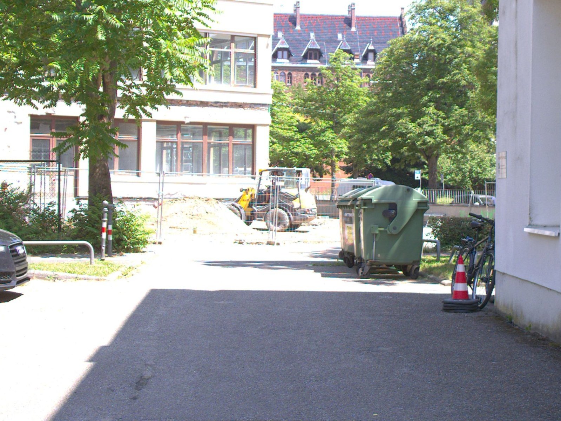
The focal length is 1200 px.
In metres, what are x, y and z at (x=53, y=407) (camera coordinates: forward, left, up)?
(8.00, 1.51, -1.31)

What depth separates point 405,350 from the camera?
35.1 feet

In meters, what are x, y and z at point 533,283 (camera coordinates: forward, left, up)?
(12.09, -2.53, -0.73)

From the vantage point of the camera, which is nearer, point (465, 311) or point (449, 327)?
point (449, 327)

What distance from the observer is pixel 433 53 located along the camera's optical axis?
69297mm

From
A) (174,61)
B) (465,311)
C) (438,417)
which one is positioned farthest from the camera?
(174,61)

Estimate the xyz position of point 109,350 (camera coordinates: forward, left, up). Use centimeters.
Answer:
(1051, 149, -122)

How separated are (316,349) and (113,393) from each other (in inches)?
101

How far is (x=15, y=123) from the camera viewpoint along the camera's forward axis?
50504 mm

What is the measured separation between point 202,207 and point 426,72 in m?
24.7

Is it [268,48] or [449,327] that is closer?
[449,327]

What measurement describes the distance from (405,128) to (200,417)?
57.3 metres

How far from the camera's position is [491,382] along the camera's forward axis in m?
8.96

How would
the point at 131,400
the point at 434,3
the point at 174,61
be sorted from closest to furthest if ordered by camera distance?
the point at 131,400
the point at 174,61
the point at 434,3

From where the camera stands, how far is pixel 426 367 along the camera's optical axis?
9.64 metres

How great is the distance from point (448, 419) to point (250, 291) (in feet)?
27.8

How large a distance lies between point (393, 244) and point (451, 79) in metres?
47.3

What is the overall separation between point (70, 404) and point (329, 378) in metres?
2.12

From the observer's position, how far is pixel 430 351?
1066cm

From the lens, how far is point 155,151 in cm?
5377

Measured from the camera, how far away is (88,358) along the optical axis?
9955mm

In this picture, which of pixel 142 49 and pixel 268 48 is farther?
pixel 268 48

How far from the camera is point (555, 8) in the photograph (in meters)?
11.8
